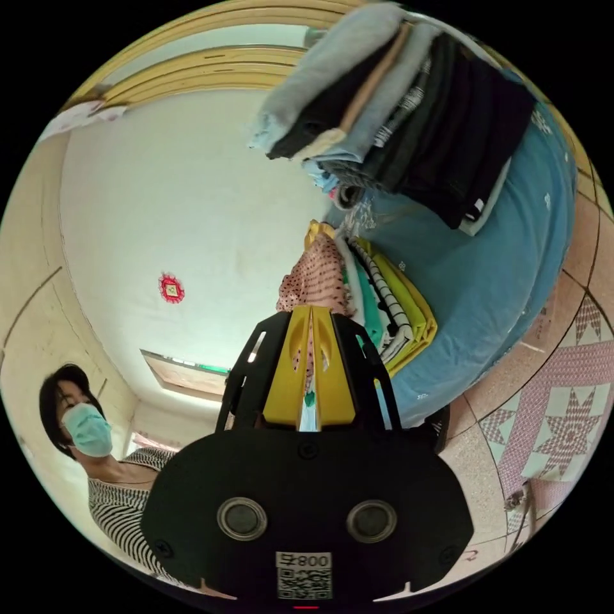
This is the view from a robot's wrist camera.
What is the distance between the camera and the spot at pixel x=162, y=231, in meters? 1.04 m.
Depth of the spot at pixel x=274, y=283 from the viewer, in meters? 1.45 m.
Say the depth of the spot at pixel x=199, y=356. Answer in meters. 2.04 m.
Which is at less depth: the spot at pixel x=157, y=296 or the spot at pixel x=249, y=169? The spot at pixel x=249, y=169.
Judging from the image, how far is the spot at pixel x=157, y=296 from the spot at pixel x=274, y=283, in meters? 1.22 m.
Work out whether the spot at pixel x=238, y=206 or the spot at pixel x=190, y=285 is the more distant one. The spot at pixel x=190, y=285.
